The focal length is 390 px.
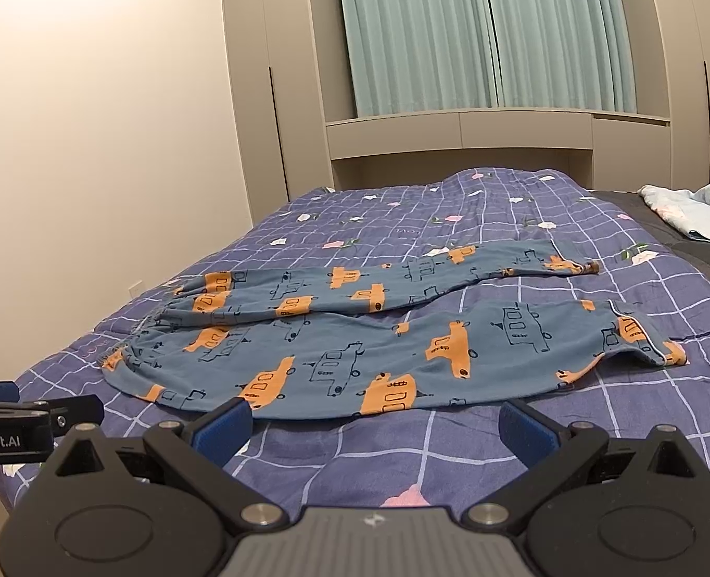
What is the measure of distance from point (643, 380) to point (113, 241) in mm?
1690

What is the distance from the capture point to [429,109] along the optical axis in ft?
7.175

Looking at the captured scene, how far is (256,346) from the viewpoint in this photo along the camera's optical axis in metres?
0.440

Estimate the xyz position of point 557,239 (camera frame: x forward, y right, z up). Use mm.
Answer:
(607, 353, 90)

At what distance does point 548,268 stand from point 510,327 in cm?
17.2

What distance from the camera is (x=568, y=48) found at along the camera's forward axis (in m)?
1.740

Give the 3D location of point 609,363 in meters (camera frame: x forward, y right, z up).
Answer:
(0.280, 0.222, -0.063)

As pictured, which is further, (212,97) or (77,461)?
(212,97)

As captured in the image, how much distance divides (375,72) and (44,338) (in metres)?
2.280

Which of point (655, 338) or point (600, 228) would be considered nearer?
point (655, 338)

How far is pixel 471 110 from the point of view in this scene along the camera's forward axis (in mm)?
1719

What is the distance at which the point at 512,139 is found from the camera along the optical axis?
67.17 inches

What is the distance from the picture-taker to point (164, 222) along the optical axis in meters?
1.632

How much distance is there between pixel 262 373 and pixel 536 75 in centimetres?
235.2

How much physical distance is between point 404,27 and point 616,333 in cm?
239.5

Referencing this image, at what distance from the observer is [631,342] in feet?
0.958

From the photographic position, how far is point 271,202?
7.296ft

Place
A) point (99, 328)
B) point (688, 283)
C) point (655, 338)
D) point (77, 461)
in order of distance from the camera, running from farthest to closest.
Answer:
1. point (99, 328)
2. point (688, 283)
3. point (655, 338)
4. point (77, 461)

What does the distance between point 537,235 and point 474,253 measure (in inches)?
6.16

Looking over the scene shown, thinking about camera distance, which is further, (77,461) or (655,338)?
(655,338)

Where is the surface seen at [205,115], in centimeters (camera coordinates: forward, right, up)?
(184.0, -81.9, 94.1)

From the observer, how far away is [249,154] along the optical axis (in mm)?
2138

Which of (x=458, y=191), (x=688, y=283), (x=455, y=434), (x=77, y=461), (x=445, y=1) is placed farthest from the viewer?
(x=445, y=1)
